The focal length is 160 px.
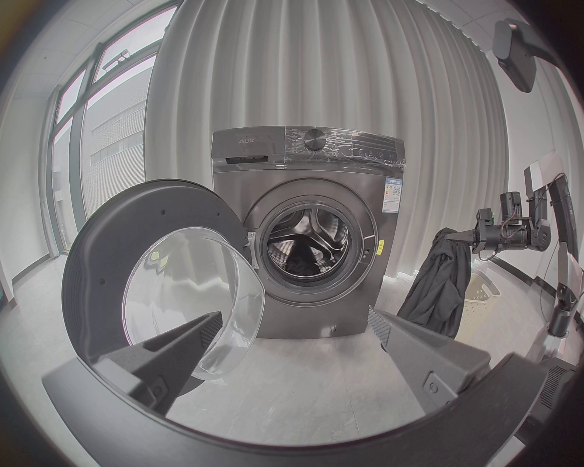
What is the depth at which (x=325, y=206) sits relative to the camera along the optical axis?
17.98 inches

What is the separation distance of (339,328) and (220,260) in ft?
1.97

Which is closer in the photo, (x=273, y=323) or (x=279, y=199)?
(x=279, y=199)

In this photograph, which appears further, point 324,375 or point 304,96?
point 304,96

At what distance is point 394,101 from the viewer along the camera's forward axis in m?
0.65

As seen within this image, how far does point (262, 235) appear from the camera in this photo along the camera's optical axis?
0.48 metres

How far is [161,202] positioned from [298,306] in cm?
55.0

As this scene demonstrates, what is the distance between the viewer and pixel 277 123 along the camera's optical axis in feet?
2.40

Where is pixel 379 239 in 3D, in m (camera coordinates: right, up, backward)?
(0.293, -0.021, -0.488)

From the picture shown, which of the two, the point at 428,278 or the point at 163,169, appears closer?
the point at 428,278

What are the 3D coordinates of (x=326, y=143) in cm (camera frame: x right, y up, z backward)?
(9.4, 24.3, -38.9)

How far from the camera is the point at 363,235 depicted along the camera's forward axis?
490 millimetres

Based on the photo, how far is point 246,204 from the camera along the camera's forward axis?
1.470 feet

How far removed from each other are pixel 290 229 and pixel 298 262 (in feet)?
0.55

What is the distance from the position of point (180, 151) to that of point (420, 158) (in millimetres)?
1438

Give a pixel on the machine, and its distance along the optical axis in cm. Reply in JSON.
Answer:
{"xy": [307, 226], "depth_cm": 78.5}

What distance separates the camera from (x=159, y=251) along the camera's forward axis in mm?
191

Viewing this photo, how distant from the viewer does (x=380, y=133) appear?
29.63 inches
